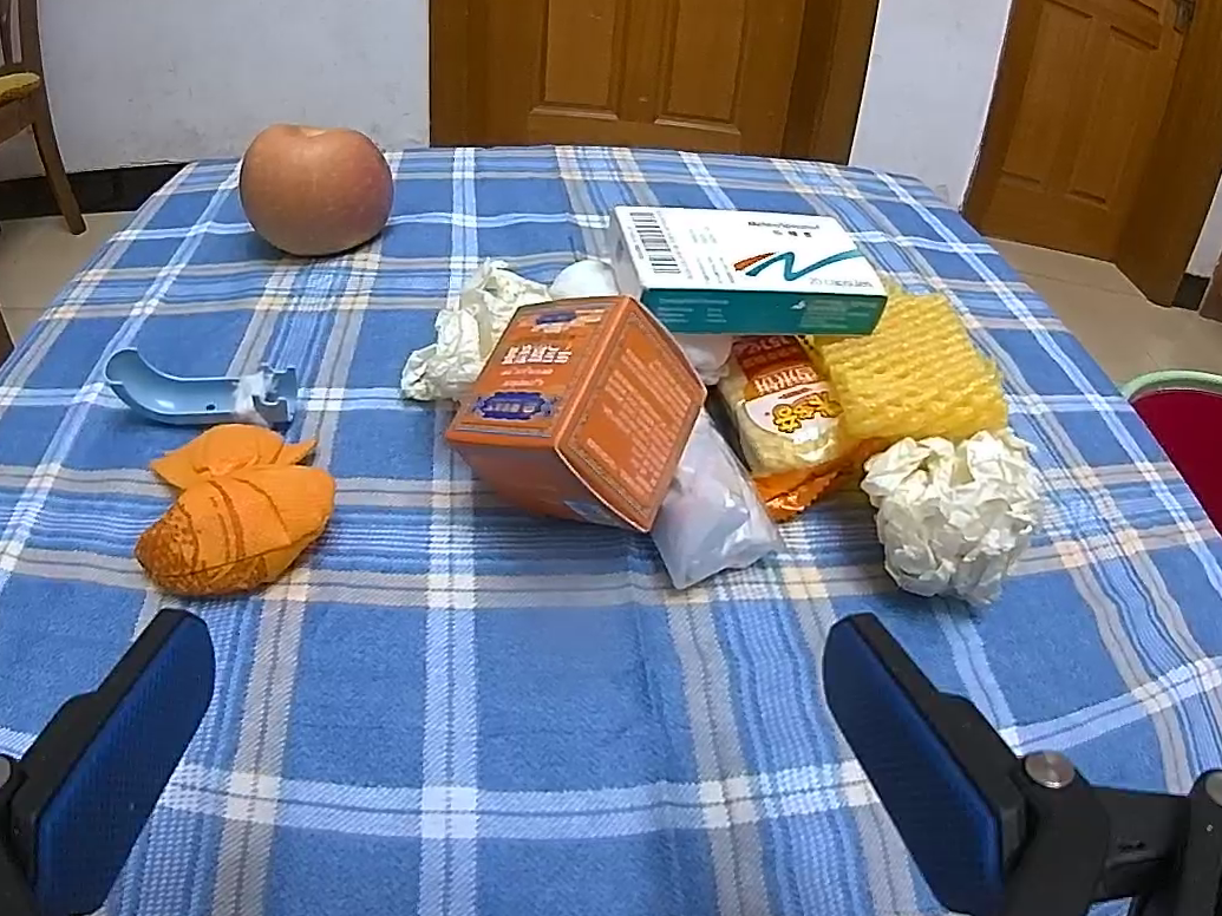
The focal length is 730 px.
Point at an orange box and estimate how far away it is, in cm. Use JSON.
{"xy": [581, 407], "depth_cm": 17.3}
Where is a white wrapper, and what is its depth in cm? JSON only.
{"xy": [955, 509], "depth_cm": 17.1}
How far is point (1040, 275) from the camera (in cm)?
165.0
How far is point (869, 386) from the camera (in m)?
0.204
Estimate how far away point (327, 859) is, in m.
0.136
